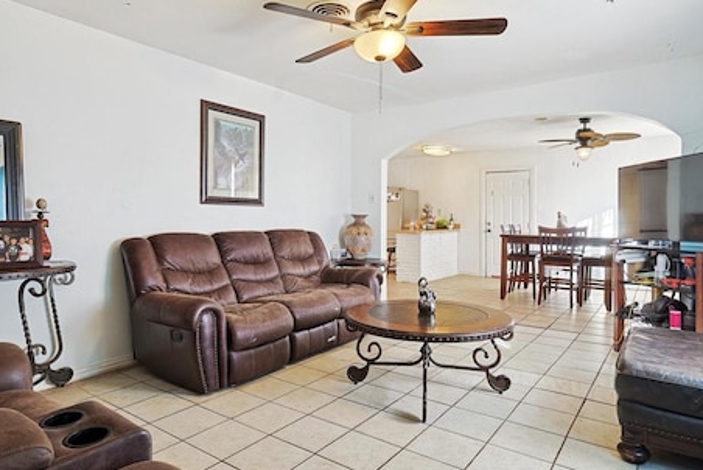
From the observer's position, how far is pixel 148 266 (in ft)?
10.8

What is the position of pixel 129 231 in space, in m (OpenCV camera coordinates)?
(-1.70, -0.04, 3.42)

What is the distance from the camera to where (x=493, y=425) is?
2.62 metres

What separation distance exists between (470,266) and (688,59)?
219 inches

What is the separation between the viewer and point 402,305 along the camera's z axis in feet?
10.8

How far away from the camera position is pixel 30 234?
101 inches

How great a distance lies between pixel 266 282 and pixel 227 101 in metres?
1.70

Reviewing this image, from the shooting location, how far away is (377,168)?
5.59 metres

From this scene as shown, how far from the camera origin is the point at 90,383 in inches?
122

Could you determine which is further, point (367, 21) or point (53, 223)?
point (53, 223)

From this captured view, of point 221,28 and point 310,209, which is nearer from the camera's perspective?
point 221,28

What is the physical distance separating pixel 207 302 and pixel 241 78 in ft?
7.65

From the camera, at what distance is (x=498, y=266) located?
8.58 m

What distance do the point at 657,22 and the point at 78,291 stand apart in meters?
4.34

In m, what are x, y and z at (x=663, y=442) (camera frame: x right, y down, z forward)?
(1.38, 0.91, 2.16)

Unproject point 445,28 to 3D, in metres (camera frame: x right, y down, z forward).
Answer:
(0.50, -1.11, 2.41)

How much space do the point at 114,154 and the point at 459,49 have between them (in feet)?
9.00

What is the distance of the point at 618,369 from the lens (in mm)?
2240

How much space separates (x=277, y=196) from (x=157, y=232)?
141 cm

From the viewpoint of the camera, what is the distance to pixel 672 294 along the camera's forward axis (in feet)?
12.9

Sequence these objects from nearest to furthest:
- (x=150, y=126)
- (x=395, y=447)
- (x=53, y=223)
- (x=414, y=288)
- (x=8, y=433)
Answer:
(x=8, y=433)
(x=395, y=447)
(x=53, y=223)
(x=150, y=126)
(x=414, y=288)

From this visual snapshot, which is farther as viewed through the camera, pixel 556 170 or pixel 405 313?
pixel 556 170

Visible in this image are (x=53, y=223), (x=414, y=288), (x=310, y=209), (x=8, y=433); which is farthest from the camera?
(x=414, y=288)
